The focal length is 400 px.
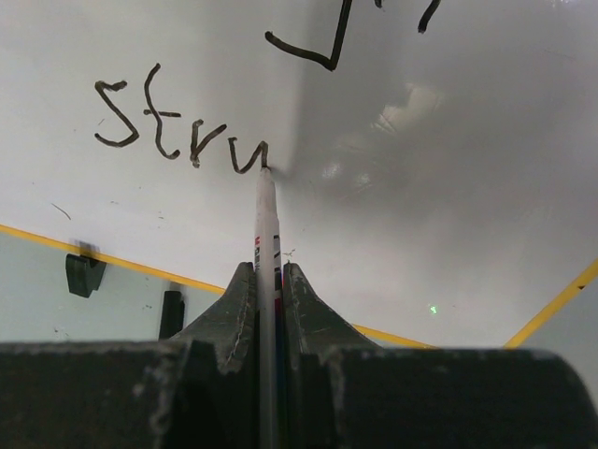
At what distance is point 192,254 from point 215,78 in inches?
4.18

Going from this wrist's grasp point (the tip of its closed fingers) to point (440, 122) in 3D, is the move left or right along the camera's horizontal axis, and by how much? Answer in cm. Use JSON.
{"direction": "right", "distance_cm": 6.4}

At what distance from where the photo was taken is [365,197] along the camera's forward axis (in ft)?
0.60

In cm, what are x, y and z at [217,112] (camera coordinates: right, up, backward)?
(-3.5, 4.7, -16.8)

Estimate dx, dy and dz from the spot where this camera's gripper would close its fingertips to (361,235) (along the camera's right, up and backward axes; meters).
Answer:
(0.040, 0.013, -0.049)

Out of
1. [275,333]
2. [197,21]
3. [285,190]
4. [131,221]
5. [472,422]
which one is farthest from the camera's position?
[131,221]

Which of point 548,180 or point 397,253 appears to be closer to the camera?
point 548,180

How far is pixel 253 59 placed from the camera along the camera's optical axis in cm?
15.1

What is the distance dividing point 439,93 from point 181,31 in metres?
0.10

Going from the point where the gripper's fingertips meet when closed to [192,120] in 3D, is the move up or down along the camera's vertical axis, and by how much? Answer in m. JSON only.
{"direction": "up", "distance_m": 0.063}

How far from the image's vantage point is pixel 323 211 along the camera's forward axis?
0.631ft

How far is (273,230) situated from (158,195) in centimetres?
8.3

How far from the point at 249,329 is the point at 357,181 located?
0.357ft

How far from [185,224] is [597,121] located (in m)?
0.18

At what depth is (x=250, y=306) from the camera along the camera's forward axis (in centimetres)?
9.8

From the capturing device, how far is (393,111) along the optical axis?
0.16 m

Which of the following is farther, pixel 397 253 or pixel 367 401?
pixel 397 253

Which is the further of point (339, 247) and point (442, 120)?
point (339, 247)

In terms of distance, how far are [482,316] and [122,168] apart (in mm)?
203

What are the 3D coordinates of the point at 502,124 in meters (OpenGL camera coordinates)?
(0.075, 0.037, -0.153)

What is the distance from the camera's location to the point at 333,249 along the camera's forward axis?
0.21m

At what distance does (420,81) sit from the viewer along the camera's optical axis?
148 millimetres

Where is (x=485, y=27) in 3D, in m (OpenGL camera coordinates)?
(0.060, 0.064, -0.134)

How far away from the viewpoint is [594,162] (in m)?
0.16

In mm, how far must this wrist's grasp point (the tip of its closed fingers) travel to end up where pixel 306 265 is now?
70

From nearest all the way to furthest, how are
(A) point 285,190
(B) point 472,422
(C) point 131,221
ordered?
(B) point 472,422 < (A) point 285,190 < (C) point 131,221

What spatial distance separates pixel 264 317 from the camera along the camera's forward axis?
0.09 metres
